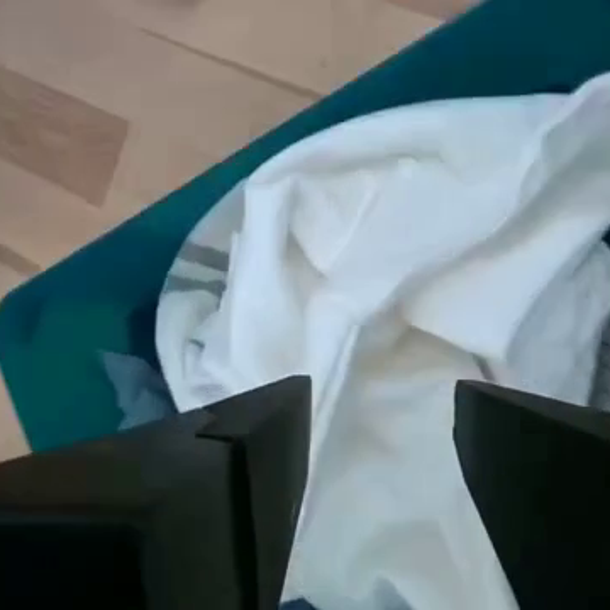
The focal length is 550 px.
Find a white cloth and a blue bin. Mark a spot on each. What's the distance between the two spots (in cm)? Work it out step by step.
White cloth: pixel (422, 277), depth ≈ 15.7 cm
Blue bin: pixel (521, 48), depth ≈ 16.9 cm
Gap across the image ≈ 7.8 cm
Depth gap = 16.9 − 15.7 = 1.2 cm
Straight-line distance = √(gap across the image² + depth gap²) = √(7.8² + 1.2²) = 7.9 cm
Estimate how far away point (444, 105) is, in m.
0.163
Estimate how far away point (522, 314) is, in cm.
14.8
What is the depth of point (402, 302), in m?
0.158
